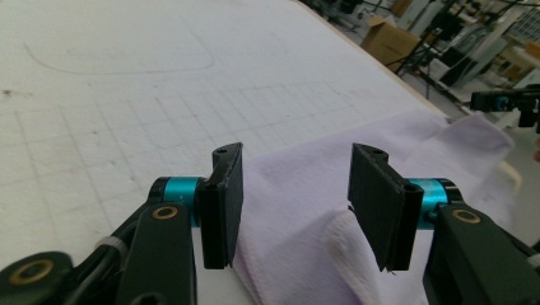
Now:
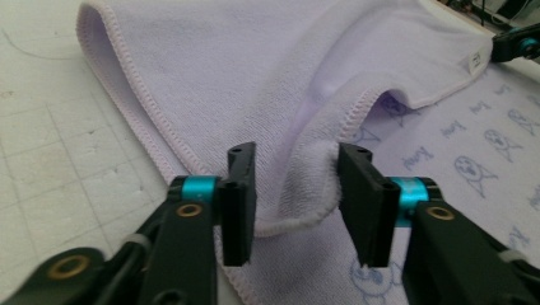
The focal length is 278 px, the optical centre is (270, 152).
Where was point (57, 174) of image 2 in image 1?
[67, 160]
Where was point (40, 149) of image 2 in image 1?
[54, 140]
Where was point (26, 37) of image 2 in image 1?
[44, 52]
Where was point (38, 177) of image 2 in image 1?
[52, 161]
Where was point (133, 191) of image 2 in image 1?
[126, 179]
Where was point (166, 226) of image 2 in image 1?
on the gripper
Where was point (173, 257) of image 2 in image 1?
on the gripper
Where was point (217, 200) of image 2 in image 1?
on the gripper
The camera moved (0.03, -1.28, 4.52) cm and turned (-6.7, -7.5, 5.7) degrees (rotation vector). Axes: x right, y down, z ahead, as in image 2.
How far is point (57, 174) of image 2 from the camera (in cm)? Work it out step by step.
Same point in image 1: (67, 160)
Lens distortion: small
With the camera's turn undone = (67, 160) rotated by (6.7, 7.5, -5.7) degrees = (118, 145)
Shift in x = 118 − 57 = 61 px
Pixels from centre = 118 − 270 = -152 px
Depth = (focal length × move right − pixels from centre × move ahead) / shift = (278 × 0.03 − (-152) × 4.52) / 61 = (8.34 − (-687.04)) / 61 = 695.38 / 61 = 11.4 cm
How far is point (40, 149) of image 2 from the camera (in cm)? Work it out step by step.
Same point in image 1: (54, 140)
Lens distortion: small
With the camera's turn undone = (54, 140) rotated by (6.7, 7.5, -5.7) degrees = (104, 128)
Shift in x = 104 − 40 = 64 px
Pixels from centre = 104 − 270 = -166 px
Depth = (focal length × move right − pixels from centre × move ahead) / shift = (278 × 0.03 − (-166) × 4.52) / 64 = (8.34 − (-750.32)) / 64 = 758.66 / 64 = 11.9 cm
